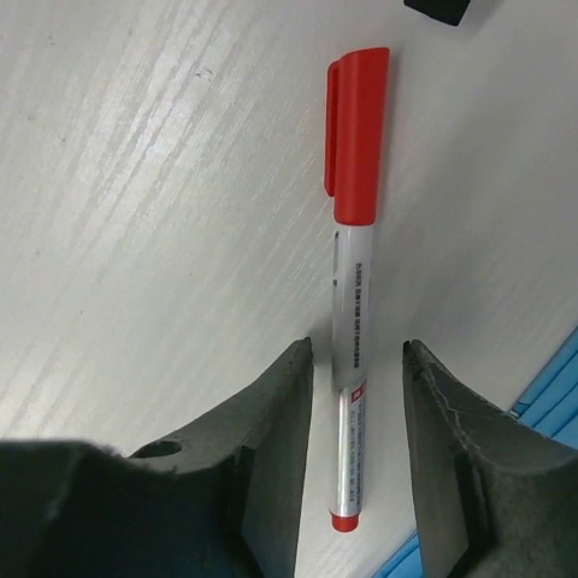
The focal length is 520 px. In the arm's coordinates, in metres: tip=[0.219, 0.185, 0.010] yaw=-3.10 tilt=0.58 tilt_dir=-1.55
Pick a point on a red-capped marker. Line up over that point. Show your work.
Red-capped marker: pixel (355, 87)
Where the gripper would land: (356, 349)
Gap right in the image ≈ 0.000 m
Gap up in the image ≈ 0.070 m
Image right, in the arm's axes = (cos(yaw), sin(yaw)) = (cos(-3.10), sin(-3.10)) = (-0.999, -0.042)
Image up, in the arm's axes = (-sin(yaw), cos(yaw)) = (0.042, -0.999)
Move = gap right × image right + gap up × image up = 0.000 × (-0.999, -0.042) + 0.070 × (0.042, -0.999) = (0.003, -0.070) m
New position = tip + move = (0.219, 0.185) + (0.003, -0.070) = (0.222, 0.115) m
Distance to move = √(0.003² + (-0.070)²) = 0.070 m
Lined up already (within 0.02 m)? 0.070 ≥ 0.02, so no
